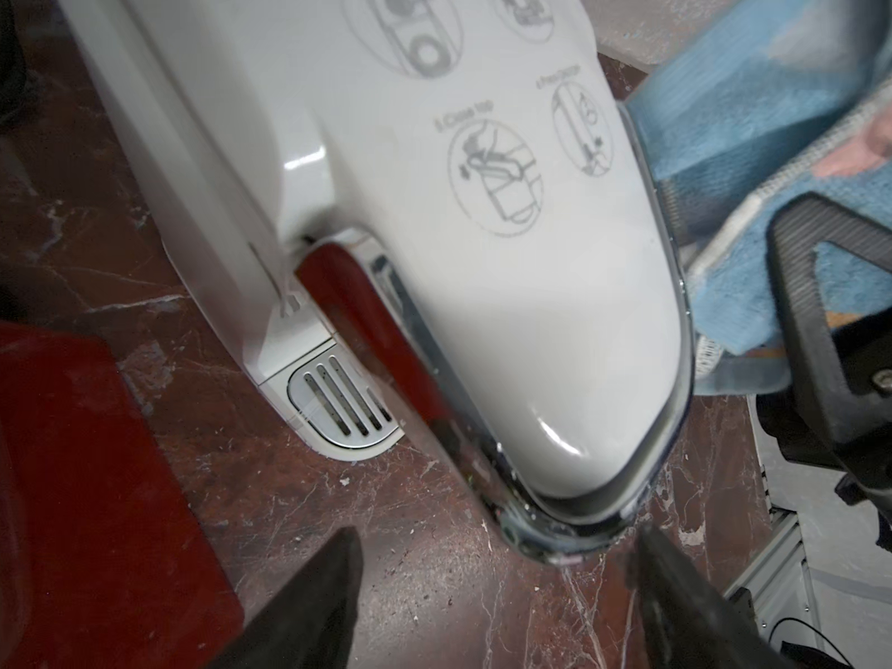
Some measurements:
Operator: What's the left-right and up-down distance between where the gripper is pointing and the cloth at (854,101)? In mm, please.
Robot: 99 right and 95 up
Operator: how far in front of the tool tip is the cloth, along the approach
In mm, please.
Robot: 58
